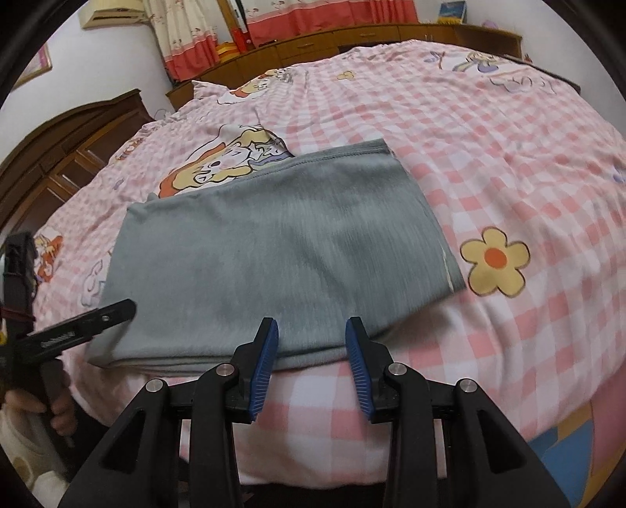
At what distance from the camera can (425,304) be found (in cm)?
10.7

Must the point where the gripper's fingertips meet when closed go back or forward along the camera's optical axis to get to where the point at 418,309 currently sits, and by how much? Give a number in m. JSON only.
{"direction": "back", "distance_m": 0.021}

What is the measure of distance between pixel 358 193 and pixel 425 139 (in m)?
0.147

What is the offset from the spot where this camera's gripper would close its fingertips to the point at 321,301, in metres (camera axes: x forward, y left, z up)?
(0.003, -0.003, 0.015)

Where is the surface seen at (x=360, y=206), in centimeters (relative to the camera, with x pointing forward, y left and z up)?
(15.0, -3.0, 3.6)

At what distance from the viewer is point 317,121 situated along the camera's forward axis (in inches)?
12.77

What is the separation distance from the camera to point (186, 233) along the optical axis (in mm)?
190

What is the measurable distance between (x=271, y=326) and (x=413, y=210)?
103 millimetres

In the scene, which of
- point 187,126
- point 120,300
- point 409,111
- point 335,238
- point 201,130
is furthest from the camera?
point 187,126

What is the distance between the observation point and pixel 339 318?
124mm

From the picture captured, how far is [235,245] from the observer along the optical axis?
0.171 meters

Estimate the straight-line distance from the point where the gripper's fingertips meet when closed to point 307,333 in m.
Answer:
0.007

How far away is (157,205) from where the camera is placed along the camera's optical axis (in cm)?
21.5

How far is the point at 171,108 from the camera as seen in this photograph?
1.717 meters

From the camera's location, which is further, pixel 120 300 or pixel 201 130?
pixel 201 130

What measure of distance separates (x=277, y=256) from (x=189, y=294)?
73 mm

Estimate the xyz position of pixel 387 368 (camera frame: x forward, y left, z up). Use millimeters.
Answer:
(76, -26, -37)

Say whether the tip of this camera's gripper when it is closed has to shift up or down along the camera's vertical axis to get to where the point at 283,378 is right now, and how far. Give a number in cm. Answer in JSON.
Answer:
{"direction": "down", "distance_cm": 2.4}

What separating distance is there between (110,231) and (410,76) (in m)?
0.732

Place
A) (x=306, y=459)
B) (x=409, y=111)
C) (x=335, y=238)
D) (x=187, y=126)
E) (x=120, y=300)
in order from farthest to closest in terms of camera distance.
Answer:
(x=187, y=126), (x=409, y=111), (x=120, y=300), (x=335, y=238), (x=306, y=459)

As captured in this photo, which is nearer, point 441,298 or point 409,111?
point 441,298

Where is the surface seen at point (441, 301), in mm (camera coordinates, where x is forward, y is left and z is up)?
(116, -69, -21)

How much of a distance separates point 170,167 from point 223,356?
1.623 feet

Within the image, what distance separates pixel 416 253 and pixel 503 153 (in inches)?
8.08

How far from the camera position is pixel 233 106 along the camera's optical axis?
0.510 metres

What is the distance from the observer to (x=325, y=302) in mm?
131

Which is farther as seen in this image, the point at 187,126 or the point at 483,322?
the point at 187,126
